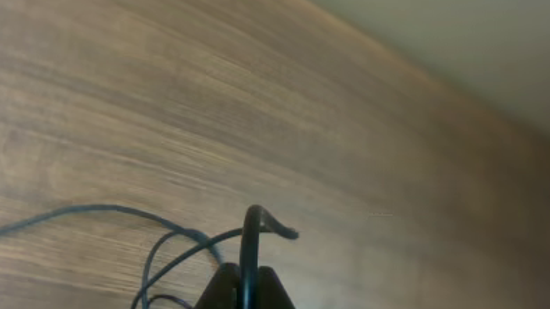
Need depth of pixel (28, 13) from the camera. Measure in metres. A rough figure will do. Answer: Roughly 0.36 metres.
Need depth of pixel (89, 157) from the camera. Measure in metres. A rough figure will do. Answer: Roughly 0.37 metres.
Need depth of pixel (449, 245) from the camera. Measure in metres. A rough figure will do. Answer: Roughly 0.61 metres.
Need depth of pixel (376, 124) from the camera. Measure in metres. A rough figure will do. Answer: Roughly 0.59 metres.
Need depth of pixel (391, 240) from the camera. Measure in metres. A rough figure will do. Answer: Roughly 0.55 metres.
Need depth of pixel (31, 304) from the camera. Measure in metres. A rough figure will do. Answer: Roughly 0.32 metres.
